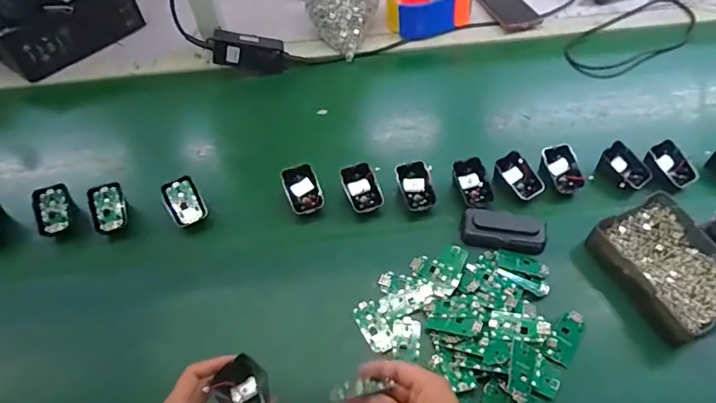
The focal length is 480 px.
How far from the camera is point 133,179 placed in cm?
84.4

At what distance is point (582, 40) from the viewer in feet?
2.83

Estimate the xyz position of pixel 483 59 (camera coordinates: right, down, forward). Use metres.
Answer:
(0.229, -0.259, 0.867)

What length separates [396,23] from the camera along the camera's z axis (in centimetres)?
87.8

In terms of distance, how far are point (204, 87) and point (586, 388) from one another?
0.75 meters

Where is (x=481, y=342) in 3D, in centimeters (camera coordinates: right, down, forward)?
(13.6, 15.4, 51.6)

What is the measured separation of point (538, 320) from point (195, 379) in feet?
1.19

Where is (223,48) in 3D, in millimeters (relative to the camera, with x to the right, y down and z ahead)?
(-220, -250, 800)

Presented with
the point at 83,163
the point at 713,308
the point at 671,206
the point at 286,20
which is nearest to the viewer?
the point at 713,308

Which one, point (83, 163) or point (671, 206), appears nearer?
point (671, 206)

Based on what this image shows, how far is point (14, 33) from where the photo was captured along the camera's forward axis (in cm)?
80.9

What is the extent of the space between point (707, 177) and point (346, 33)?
0.61 metres

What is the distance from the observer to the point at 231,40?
79.9 centimetres

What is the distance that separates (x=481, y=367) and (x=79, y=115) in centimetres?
74.0

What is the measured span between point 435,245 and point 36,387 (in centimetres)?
55.0

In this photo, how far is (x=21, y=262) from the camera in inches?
25.48

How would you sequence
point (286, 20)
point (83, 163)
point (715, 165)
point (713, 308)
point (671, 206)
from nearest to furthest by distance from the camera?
1. point (713, 308)
2. point (671, 206)
3. point (715, 165)
4. point (83, 163)
5. point (286, 20)

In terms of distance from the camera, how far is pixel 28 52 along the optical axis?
2.661 ft

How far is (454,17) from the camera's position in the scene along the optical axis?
0.88 meters

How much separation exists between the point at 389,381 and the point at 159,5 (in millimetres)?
841

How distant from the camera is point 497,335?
518mm

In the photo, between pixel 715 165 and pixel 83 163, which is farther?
pixel 83 163
